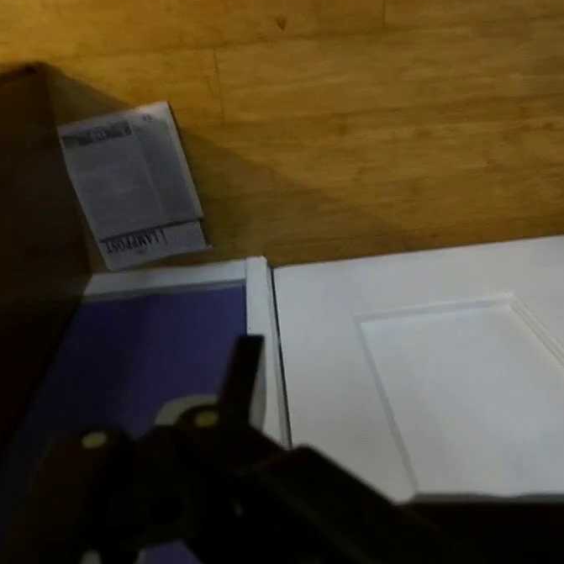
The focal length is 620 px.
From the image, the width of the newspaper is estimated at two hundred four millimetres.
